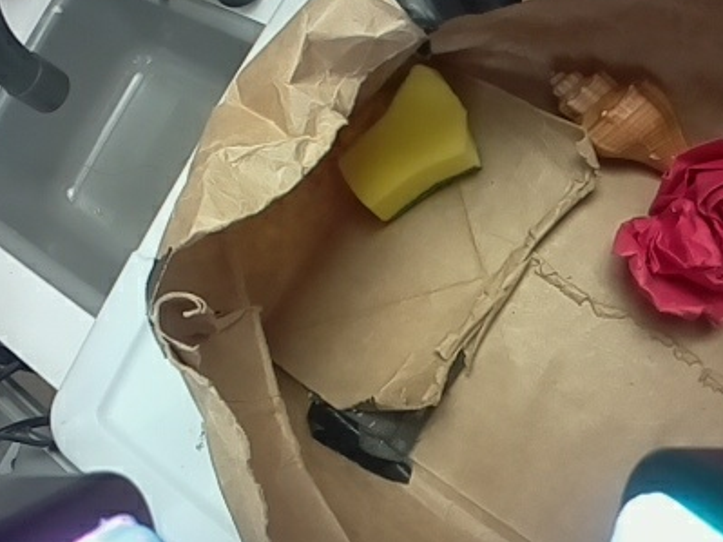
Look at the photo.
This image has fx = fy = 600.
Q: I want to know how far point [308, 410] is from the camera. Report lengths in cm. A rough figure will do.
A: 24
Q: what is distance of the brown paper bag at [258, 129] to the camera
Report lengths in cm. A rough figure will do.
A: 18
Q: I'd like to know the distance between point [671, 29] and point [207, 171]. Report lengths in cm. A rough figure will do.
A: 17
